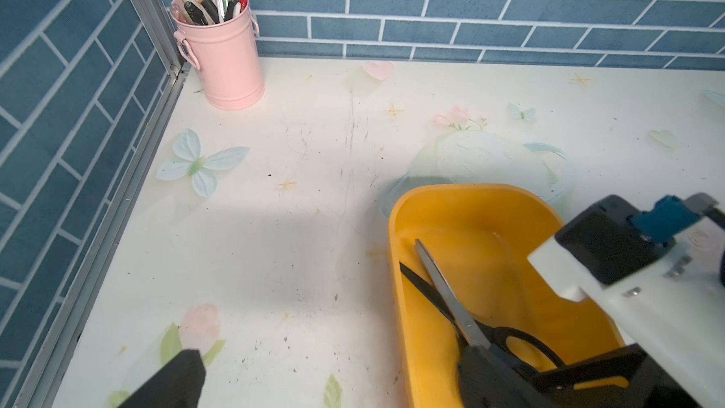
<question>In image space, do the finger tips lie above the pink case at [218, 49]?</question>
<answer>No.</answer>
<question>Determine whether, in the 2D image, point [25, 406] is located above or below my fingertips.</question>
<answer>Below.</answer>
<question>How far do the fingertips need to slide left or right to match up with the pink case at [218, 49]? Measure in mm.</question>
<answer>Left by 142 millimetres.</answer>
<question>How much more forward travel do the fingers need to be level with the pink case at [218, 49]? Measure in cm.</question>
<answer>32.6 centimetres.</answer>
